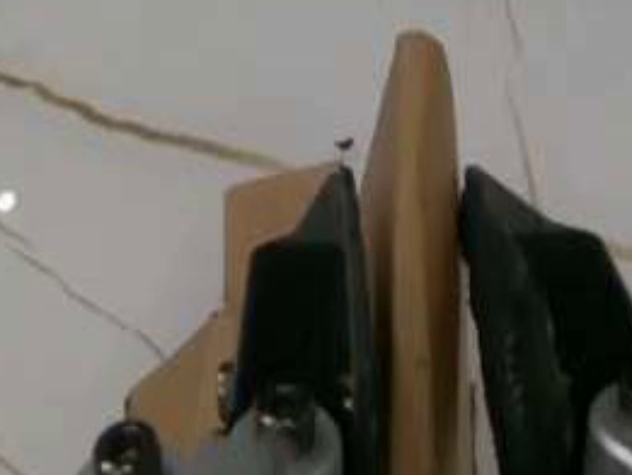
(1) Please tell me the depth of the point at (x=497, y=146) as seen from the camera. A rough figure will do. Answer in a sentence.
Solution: The camera is 24 cm from the point at (x=497, y=146).
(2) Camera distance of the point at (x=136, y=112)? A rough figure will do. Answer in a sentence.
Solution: Its depth is about 28 cm.
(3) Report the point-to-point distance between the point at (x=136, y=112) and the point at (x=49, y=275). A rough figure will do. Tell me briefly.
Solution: About 6 cm apart.
